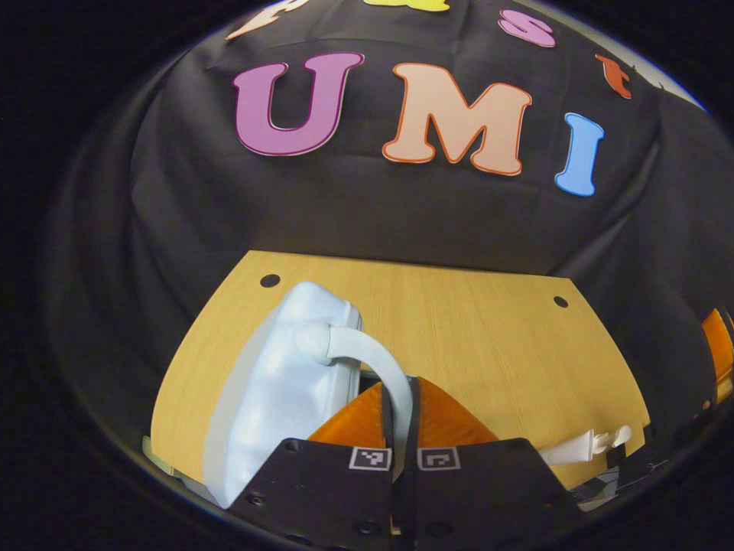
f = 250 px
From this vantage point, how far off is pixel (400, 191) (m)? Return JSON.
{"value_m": 0.539}
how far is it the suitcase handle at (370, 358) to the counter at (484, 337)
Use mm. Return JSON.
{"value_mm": 442}
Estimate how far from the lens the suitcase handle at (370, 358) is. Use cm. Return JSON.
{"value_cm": 12.7}
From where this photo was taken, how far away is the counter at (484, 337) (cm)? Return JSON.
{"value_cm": 47.5}
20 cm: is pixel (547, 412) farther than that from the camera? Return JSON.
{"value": true}
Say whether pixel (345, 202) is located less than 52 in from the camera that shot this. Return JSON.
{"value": true}
